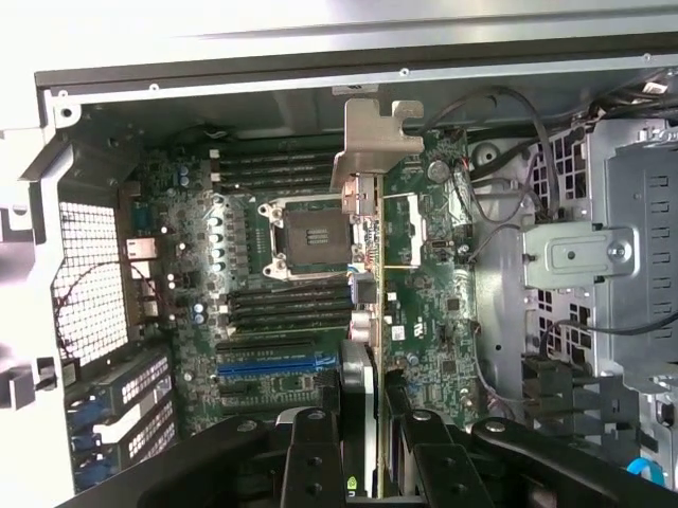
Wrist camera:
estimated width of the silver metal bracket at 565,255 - 0.047 metres
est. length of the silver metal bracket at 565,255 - 0.086 metres
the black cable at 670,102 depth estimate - 0.283 metres
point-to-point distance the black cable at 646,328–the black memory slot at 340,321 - 0.237 metres
